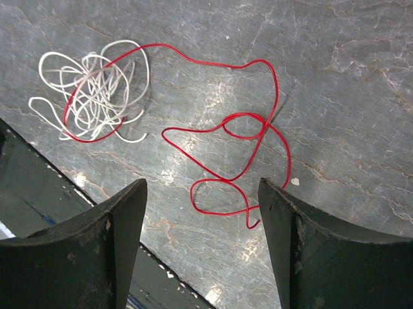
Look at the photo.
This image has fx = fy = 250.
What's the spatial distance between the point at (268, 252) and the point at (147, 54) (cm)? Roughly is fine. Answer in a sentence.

The point at (268, 252) and the point at (147, 54) are 22 cm apart.

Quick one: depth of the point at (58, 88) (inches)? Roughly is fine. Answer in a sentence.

From where the picture was taken, the point at (58, 88) is about 11 in away.

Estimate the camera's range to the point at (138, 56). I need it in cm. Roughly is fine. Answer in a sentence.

Along the camera's viewing axis, the point at (138, 56) is 24 cm out.

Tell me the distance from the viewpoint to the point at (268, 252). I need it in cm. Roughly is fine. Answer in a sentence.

From the viewpoint of this photo, the point at (268, 252) is 23 cm away.

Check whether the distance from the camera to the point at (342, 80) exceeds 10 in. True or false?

False.

